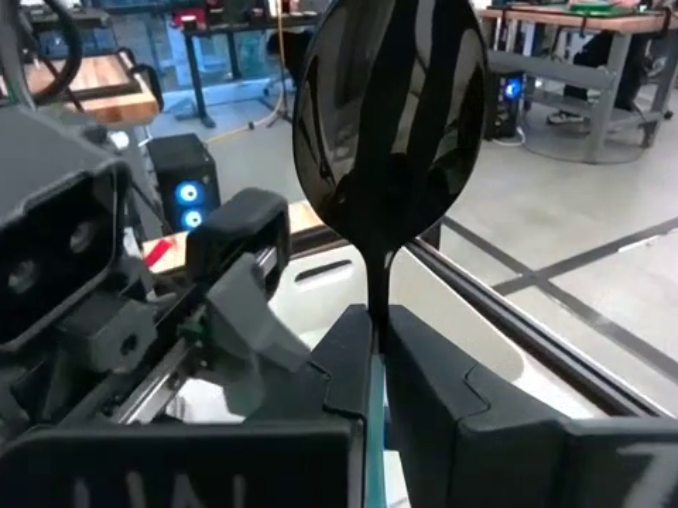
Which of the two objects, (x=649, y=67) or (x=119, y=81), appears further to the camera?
(x=649, y=67)

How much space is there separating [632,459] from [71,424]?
13.9 cm

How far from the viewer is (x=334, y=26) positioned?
0.268ft

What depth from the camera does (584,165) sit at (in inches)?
108.94

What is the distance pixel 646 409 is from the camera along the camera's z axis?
0.336m

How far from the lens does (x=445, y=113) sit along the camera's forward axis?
0.278 ft

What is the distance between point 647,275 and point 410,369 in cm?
212.3

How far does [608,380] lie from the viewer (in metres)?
0.362

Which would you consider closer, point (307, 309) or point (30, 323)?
point (30, 323)

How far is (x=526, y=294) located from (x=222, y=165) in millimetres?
2152

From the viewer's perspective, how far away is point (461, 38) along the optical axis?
0.080 meters

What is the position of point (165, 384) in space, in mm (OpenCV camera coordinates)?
(-58, 44, 156)

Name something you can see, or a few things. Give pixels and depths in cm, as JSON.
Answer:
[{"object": "black spoon", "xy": [387, 119], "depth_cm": 8.5}]

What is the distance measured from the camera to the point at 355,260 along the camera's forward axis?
448 millimetres

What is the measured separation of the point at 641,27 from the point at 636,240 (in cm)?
120.8

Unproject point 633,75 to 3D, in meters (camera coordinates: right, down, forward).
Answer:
(1.715, -1.040, 2.641)

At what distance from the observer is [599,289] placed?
1.765 metres

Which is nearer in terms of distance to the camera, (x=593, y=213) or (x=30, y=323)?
(x=30, y=323)
